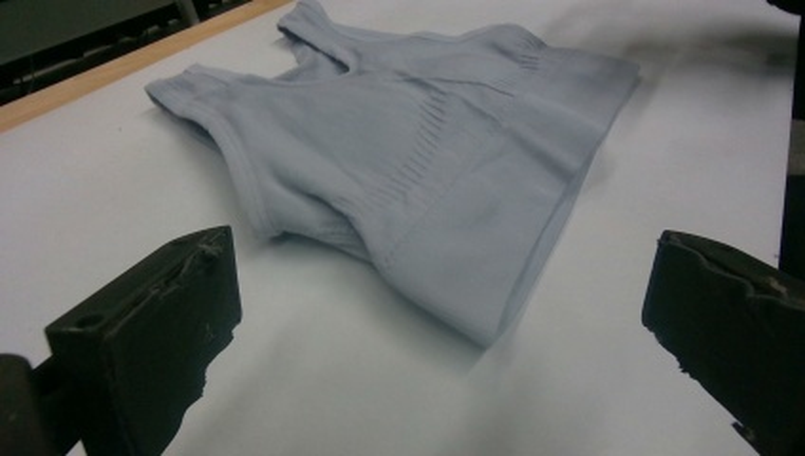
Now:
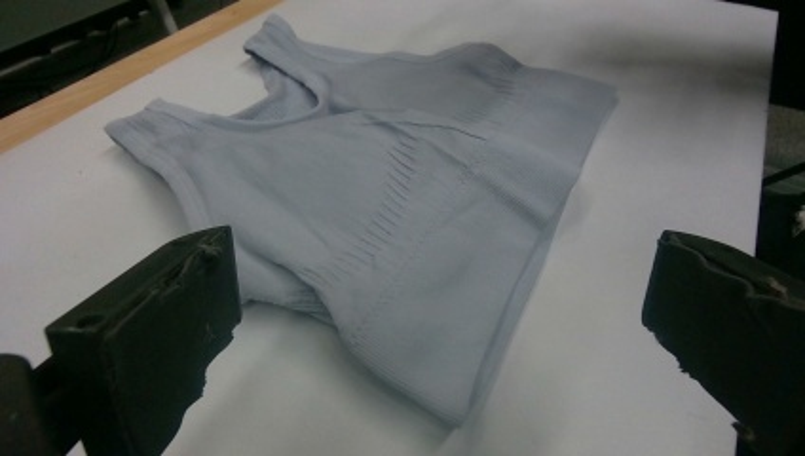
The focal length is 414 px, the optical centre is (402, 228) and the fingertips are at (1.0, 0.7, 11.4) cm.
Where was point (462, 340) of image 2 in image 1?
[491, 272]
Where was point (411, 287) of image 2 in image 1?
[441, 222]
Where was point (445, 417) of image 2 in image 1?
[475, 338]
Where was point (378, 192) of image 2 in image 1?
[410, 139]
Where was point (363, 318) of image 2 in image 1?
[396, 243]
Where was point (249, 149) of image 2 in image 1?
[286, 99]
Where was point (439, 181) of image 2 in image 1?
[469, 132]
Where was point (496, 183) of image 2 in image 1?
[524, 136]
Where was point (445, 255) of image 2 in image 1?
[474, 198]
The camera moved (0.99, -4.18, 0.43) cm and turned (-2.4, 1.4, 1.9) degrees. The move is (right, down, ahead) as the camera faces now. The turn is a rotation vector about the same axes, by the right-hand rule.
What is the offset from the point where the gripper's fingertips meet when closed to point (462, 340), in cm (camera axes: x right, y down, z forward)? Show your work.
Same point in image 1: (491, 272)
Lens distortion: small
With the camera's turn undone = (491, 272) rotated by (2.4, -1.4, -1.9) degrees = (481, 252)
Disparity in y = 252 - 340 = -88 px
Pixels from centre = 252 - 228 = 24 px
Depth = (focal length · move down - pixels from centre · move ahead) / disparity = (414 · (-4.18) - 24 · 0.43) / (-88) = (-1730.52 - 10.32) / (-88) = -1740.84 / (-88) = 19.8 cm
Right of the camera = (x - centre x) · depth / focal length = (462 - 402) · 19.8 / 414 = 2.9 cm
Down from the camera = (y - centre y) · depth / focal length = (340 - 228) · 19.8 / 414 = 5.4 cm
Offset = (right, down, depth) - fingertips = (2.9, 5.4, 19.8) - (1.0, 0.7, 11.4) = (1.9, 4.7, 8.4) cm
Between the fingers? no
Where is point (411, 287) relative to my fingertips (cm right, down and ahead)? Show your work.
Same point in image 1: (441, 222)
Lens distortion: small
With the camera's turn undone = (441, 222) rotated by (2.4, -1.4, -1.9) degrees = (430, 204)
Disparity in y = 204 - 287 = -83 px
Pixels from centre = 204 - 228 = -24 px
Depth = (focal length · move down - pixels from centre · move ahead) / disparity = (414 · (-4.18) - (-24) · 0.43) / (-83) = (-1730.52 - (-10.32)) / (-83) = -1720.2 / (-83) = 20.7 cm
Right of the camera = (x - centre x) · depth / focal length = (411 - 402) · 20.7 / 414 = 0.4 cm
Down from the camera = (y - centre y) · depth / focal length = (287 - 228) · 20.7 / 414 = 2.9 cm
Offset = (right, down, depth) - fingertips = (0.4, 2.9, 20.7) - (1.0, 0.7, 11.4) = (-0.6, 2.2, 9.3) cm
Between the fingers? no
